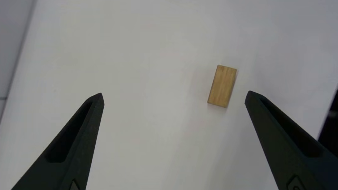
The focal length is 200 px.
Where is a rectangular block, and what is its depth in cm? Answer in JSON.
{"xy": [222, 85], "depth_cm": 29.4}
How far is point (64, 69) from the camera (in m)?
0.39
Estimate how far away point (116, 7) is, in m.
0.37
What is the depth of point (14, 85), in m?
0.41
